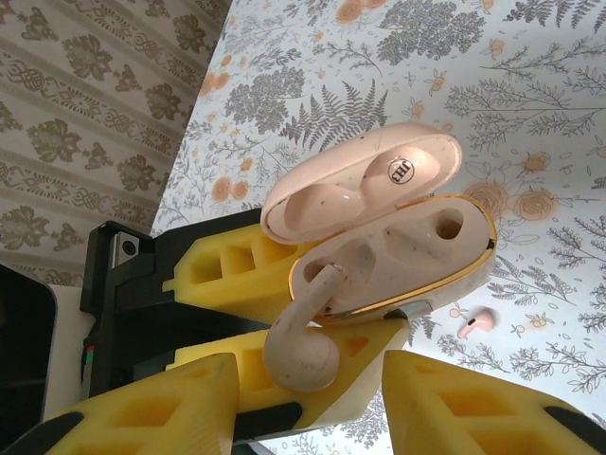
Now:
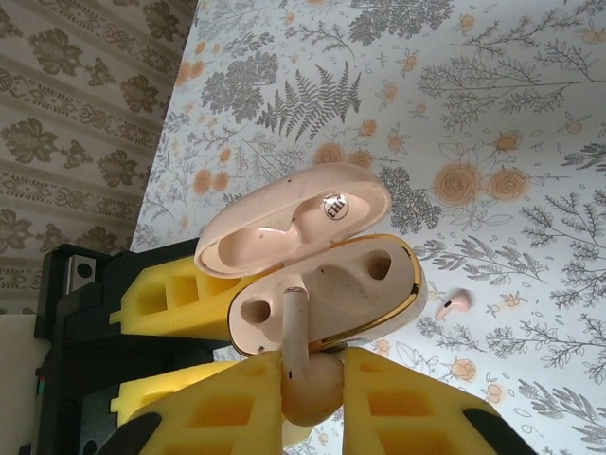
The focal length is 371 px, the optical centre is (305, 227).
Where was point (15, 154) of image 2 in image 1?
[39, 152]
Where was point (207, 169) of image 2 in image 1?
[227, 177]
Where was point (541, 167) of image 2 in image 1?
[569, 189]
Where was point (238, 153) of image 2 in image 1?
[259, 163]
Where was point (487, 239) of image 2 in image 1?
[513, 258]
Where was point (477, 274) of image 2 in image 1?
[502, 293]
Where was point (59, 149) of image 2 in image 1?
[81, 150]
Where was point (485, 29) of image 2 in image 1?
[514, 54]
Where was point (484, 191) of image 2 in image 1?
[510, 211]
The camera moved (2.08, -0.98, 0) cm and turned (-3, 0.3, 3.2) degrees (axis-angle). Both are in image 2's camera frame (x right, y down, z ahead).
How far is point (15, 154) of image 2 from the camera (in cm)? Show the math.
In image 1: (39, 152)
Lens distortion: small
Corrected for the turn = (39, 152) rotated by (3, -0.3, -3.2) degrees = (29, 147)
Shift in x = 29 − 15 = 14 px
Pixels from centre = 29 − 305 = -276 px
Depth = (focal length × move right − pixels from centre × move ahead) ÷ shift = (371 × 2.08 − (-276) × 0) ÷ 14 = (771.68 − 0) ÷ 14 = 771.68 ÷ 14 = 55.1 cm
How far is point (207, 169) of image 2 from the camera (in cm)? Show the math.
In image 1: (227, 177)
Lens distortion: small
Corrected for the turn = (227, 177) rotated by (3, -0.3, -3.2) degrees = (221, 162)
Shift in x = 221 − 207 = 14 px
Pixels from centre = 221 − 305 = -84 px
Depth = (focal length × move right − pixels from centre × move ahead) ÷ shift = (371 × 2.08 − (-84) × 0) ÷ 14 = (771.68 − 0) ÷ 14 = 771.68 ÷ 14 = 55.1 cm
